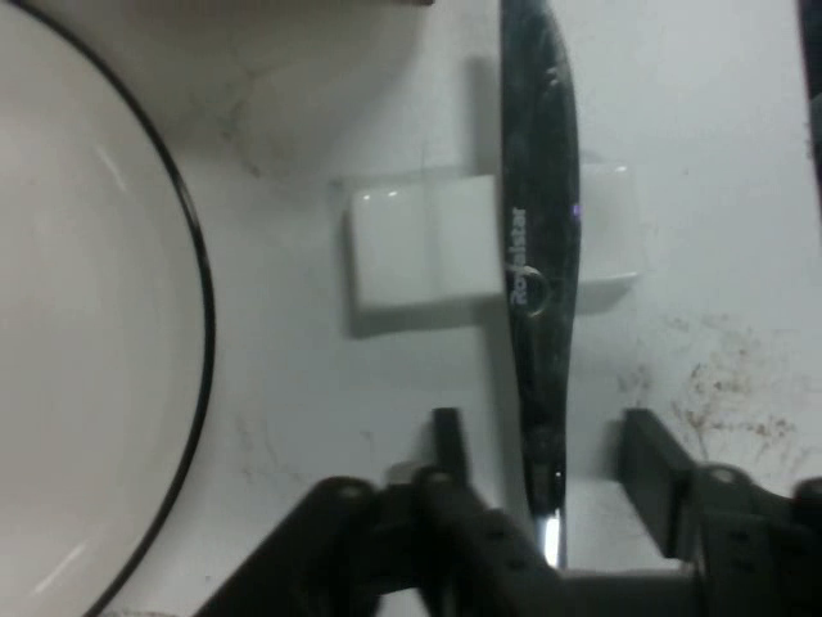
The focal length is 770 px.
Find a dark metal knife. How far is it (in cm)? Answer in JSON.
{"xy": [541, 151], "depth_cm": 18.4}
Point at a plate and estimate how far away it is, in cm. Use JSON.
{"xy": [107, 302], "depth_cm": 19.9}
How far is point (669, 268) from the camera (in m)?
0.206
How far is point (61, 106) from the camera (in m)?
0.199
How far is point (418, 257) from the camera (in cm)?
19.4
